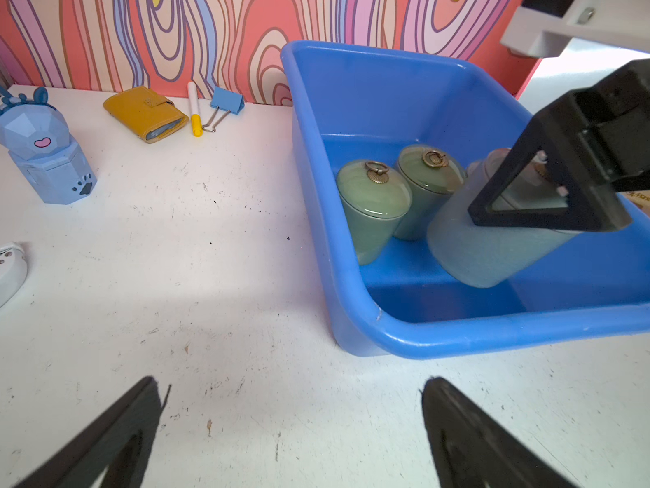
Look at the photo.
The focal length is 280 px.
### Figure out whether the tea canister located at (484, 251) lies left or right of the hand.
I'd say right.

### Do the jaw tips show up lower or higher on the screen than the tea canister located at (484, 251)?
The jaw tips are lower in the photo.

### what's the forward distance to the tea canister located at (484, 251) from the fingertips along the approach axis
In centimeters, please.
The tea canister located at (484, 251) is 13.5 cm ahead.

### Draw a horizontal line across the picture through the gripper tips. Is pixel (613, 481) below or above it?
Pixel (613, 481) appears below the gripper tips in the picture.

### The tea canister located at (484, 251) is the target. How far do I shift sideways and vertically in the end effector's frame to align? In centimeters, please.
The in-plane displacement from the gripper axis to the tea canister located at (484, 251) amounts to 15.9 cm to the right and 2.4 cm down.

